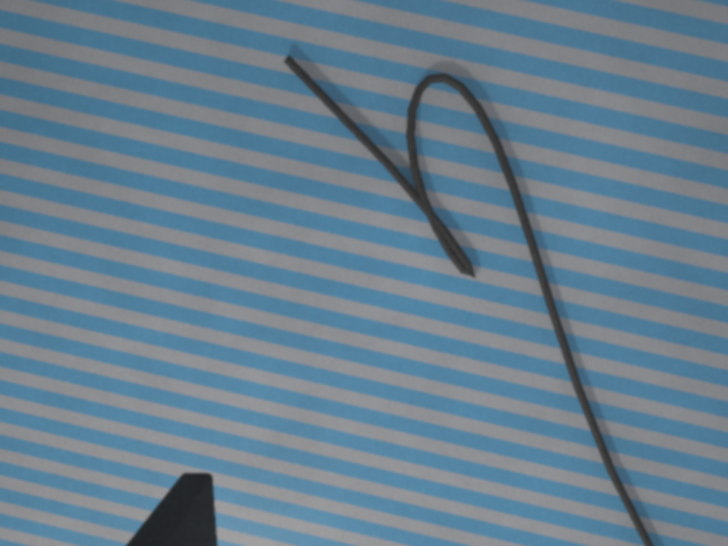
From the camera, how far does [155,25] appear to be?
0.701ft

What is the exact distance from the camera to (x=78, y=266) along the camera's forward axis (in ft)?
0.753

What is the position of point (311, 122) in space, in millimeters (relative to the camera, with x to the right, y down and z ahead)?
(-19, -54, 213)

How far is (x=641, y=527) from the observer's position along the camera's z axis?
0.722ft

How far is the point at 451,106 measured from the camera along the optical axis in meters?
0.208

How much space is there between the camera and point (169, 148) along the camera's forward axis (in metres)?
0.220

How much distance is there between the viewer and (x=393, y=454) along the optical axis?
0.228 meters

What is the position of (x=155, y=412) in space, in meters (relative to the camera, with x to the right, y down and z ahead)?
(-0.083, 0.055, 0.235)

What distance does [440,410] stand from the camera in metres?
0.224

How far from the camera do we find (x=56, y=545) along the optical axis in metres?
0.248

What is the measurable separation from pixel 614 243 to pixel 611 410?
0.063 meters

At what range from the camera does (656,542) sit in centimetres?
22.4

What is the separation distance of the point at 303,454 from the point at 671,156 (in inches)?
6.92

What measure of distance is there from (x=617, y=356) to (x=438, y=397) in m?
0.069

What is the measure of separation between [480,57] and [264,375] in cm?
14.2

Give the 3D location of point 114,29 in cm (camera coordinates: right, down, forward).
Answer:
(-8.9, -8.7, 21.5)
